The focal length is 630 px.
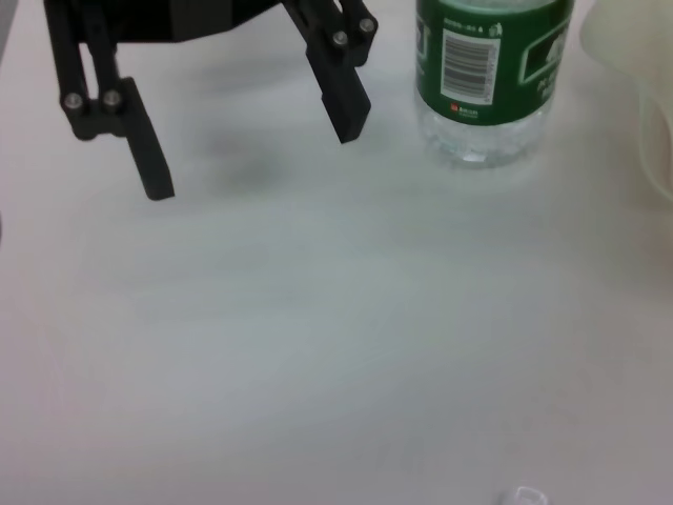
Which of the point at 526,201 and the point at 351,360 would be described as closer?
the point at 351,360

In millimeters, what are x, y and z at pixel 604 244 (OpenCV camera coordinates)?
(105, -4, 259)

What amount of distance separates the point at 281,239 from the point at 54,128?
142 millimetres

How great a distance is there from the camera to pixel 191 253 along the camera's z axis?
0.28 m

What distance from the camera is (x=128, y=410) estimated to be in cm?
23.9

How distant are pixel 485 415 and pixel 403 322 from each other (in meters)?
0.05

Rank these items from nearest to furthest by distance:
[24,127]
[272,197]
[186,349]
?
[186,349]
[272,197]
[24,127]

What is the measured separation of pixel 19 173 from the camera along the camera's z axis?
12.25 inches

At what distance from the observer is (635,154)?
283 mm

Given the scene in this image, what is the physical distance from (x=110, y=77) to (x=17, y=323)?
12.7cm

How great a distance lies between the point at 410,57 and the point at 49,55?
0.20 metres

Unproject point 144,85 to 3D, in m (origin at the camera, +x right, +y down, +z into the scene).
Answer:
(-0.105, -0.089, 0.338)

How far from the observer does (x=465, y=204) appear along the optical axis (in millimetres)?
277

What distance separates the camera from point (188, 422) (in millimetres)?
234

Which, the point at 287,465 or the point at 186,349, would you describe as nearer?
the point at 287,465

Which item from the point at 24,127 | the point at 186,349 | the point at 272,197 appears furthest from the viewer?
the point at 24,127

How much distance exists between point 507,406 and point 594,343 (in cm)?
4.2

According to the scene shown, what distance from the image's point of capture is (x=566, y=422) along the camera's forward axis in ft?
0.73

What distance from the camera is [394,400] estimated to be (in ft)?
0.76

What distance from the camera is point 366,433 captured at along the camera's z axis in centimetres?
22.6

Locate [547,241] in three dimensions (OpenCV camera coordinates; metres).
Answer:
(0.084, -0.005, 0.263)

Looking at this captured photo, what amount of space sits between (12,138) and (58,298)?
0.11 m

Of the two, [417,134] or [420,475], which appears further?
[417,134]
